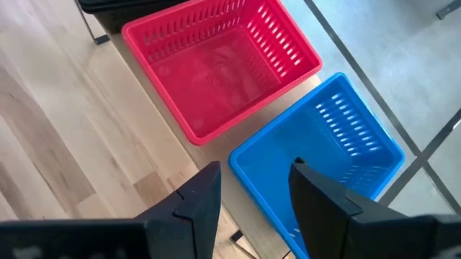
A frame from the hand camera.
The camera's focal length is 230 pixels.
Prompt: Keeping the gripper fixed, which way in the image must the red basket at pixel <225, 53> be moved to line up with it: left or right?
Response: Right.

Prompt: I need the red basket at pixel <225, 53> at the blue basket at pixel <328, 132>. Do I move it left or right in the picture?
Response: Right.

Prompt: The black basket at pixel <114, 11>: which way does the red basket at pixel <225, 53> have to move to get there, right or left?
Response: Left.

Prompt: Determine whether the black basket at pixel <114, 11> is down or up from the red basket at pixel <225, 53> in the image.
Response: Up.

Prompt: which way does the blue basket at pixel <328, 132> move in the image to get to the red basket at pixel <225, 53>, up or down?
Response: Up.

